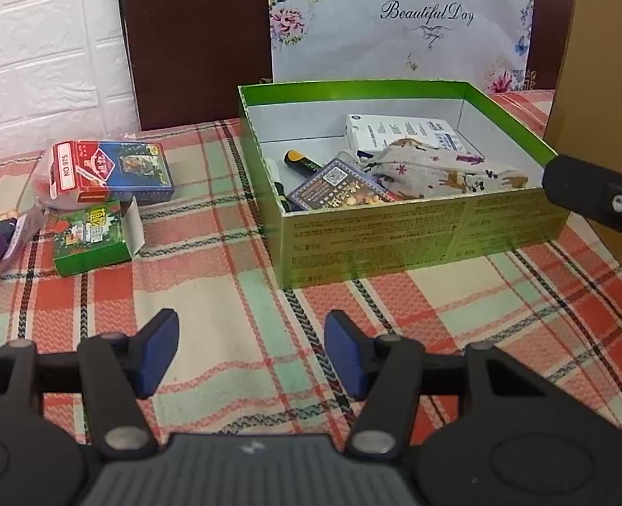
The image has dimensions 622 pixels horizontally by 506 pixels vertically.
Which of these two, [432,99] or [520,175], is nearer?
[520,175]

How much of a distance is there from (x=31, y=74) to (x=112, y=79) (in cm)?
10.3

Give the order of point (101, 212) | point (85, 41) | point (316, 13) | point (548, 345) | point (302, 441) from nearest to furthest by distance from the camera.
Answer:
point (302, 441)
point (548, 345)
point (101, 212)
point (85, 41)
point (316, 13)

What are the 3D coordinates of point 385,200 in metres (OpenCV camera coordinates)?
(0.057, -0.040, 0.315)

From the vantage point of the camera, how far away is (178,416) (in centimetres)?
21.2

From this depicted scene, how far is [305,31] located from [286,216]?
0.326 metres

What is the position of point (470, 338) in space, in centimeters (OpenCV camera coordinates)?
(11.0, 5.9, 26.8)

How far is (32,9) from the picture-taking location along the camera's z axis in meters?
0.331

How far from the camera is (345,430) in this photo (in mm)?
213

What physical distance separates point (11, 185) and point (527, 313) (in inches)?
19.77

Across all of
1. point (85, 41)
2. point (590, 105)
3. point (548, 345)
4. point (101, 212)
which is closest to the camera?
point (548, 345)

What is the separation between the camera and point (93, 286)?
276 millimetres

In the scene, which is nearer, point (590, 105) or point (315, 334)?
point (315, 334)

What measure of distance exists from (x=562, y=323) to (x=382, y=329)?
148mm

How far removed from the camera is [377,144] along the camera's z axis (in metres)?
0.378

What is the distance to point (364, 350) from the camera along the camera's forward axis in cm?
10.8

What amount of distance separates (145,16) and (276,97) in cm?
18.1

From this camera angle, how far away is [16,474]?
0.044 m

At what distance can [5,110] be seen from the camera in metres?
0.389

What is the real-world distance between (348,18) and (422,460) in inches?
20.50

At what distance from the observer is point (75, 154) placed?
0.994 ft

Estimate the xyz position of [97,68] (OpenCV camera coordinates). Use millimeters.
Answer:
(-248, -218, 411)

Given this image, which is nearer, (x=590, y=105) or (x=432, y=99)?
(x=590, y=105)
